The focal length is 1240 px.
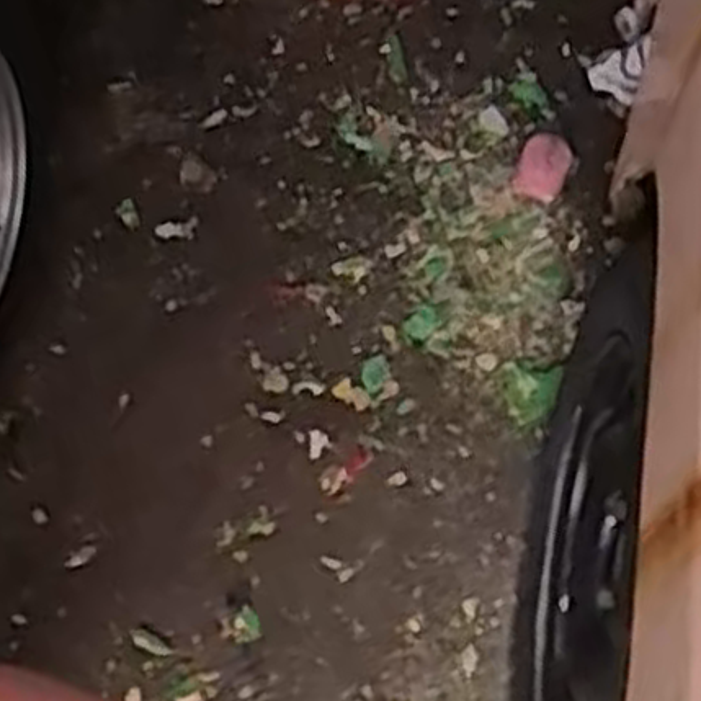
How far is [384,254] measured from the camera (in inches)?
57.75

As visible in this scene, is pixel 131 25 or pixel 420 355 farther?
pixel 131 25

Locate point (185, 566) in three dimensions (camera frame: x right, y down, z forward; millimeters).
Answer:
(-171, 223, 1315)

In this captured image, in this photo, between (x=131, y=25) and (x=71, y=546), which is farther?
(x=131, y=25)

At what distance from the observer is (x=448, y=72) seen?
1.596m

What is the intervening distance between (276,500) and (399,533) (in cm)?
13.4

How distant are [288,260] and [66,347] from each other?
27.2 cm

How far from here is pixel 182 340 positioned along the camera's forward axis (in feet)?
4.636

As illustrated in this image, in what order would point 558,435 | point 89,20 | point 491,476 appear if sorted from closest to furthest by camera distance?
point 558,435 → point 491,476 → point 89,20

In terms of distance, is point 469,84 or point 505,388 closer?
point 505,388

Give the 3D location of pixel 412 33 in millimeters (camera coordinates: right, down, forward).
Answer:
(82, -417, 1607)

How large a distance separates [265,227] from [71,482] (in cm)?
37.2

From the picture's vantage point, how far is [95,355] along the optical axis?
4.607ft

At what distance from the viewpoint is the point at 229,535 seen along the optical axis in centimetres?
132.4

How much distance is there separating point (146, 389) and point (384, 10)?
600 mm

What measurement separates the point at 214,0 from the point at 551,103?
461 millimetres

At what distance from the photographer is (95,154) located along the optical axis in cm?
149.5

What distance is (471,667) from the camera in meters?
1.278

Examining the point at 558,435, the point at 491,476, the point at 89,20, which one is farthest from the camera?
the point at 89,20

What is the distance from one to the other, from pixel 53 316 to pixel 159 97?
322 mm

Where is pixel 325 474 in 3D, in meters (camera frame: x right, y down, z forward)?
(-0.026, 0.132, 1.353)

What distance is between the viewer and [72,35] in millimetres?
1566

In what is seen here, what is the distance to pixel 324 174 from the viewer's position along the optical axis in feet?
4.970
